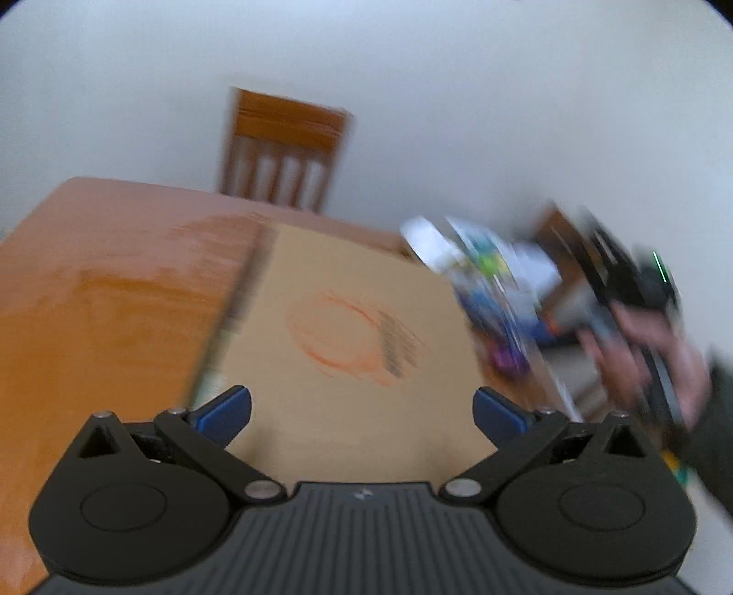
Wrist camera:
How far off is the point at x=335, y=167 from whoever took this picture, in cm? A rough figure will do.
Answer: 115 cm
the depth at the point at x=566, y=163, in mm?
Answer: 1169 mm
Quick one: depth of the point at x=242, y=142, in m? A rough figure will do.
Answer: 0.99 m
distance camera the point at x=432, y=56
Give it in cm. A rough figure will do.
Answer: 89 cm
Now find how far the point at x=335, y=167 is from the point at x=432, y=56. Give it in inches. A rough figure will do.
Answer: 21 in
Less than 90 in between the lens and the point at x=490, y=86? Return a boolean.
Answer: true
